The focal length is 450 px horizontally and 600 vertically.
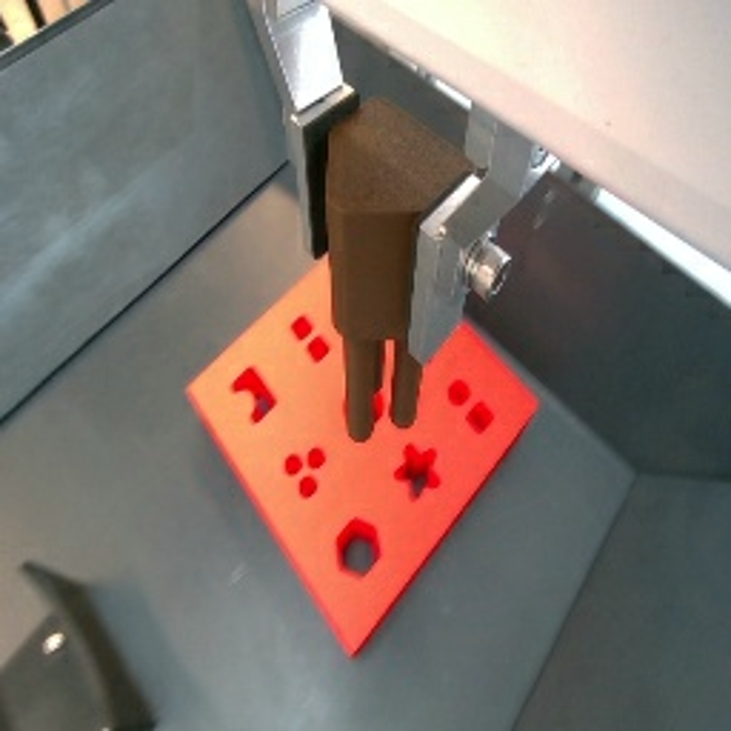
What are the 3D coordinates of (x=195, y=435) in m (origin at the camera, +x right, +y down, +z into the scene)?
(-0.163, 0.053, 0.448)

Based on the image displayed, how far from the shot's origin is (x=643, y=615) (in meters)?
0.343

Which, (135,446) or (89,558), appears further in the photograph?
(135,446)

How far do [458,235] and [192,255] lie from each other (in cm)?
48.6

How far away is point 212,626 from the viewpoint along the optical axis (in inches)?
15.05

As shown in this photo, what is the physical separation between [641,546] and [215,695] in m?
0.371

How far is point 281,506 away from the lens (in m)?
0.370

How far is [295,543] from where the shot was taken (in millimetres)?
359

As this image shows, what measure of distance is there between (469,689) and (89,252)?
0.496 meters

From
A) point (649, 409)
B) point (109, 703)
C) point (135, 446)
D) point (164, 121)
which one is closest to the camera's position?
point (109, 703)

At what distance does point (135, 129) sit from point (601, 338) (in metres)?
0.513

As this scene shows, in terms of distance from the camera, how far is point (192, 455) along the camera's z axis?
1.445ft

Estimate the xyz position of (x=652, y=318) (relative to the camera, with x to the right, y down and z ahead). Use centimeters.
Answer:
(24.4, -2.9, 36.5)

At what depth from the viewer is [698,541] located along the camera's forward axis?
0.354 metres

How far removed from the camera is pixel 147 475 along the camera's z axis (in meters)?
0.433

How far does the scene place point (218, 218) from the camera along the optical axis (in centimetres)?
54.7

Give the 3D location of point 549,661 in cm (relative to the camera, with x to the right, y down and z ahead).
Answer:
(16.0, 18.4, 36.7)

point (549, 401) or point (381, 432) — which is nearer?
point (381, 432)

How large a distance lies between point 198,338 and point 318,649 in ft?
0.897

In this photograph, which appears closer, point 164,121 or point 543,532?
point 543,532

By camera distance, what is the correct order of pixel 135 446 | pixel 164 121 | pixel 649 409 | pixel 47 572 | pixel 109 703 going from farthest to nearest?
pixel 164 121 → pixel 135 446 → pixel 649 409 → pixel 47 572 → pixel 109 703

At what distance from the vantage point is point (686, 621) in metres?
0.323

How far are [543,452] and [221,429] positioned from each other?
0.310 metres
